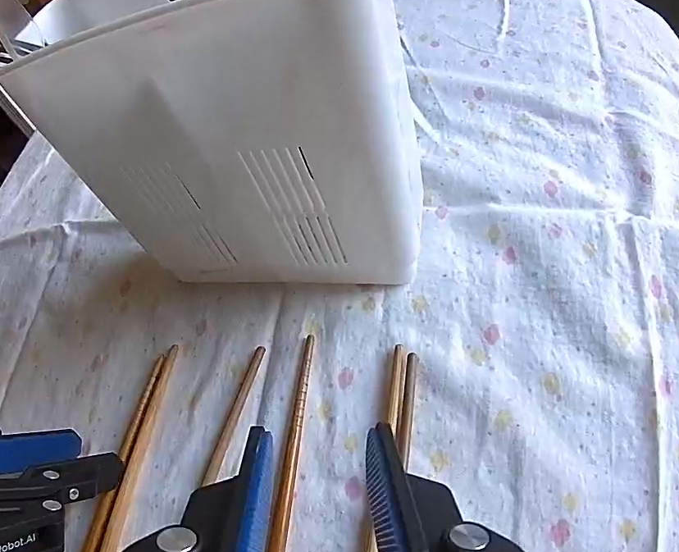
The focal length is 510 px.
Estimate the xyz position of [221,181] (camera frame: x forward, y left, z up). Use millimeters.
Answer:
(187, 44, 36)

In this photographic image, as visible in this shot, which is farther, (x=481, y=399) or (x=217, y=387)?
(x=217, y=387)

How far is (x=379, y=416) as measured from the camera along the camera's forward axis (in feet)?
0.682

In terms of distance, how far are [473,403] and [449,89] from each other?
20.3 cm

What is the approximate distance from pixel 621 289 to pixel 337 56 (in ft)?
0.549

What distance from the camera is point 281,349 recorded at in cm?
23.4

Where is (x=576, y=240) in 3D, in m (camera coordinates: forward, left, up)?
(0.229, -0.116, 0.019)

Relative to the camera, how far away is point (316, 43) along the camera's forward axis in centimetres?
12.6

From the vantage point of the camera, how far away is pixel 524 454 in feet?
0.604

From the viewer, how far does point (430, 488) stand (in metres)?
0.092

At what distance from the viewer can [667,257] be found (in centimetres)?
21.3

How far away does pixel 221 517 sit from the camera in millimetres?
82

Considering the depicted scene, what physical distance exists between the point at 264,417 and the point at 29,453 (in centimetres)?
11.7

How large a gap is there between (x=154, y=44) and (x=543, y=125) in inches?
9.02

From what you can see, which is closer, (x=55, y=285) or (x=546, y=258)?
(x=546, y=258)

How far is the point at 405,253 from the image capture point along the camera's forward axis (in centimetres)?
21.6

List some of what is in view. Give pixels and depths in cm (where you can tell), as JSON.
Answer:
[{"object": "caddy", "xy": [250, 126], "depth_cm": 15.8}, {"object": "red-ended chopstick", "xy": [285, 485]}]

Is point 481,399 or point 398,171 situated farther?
point 481,399
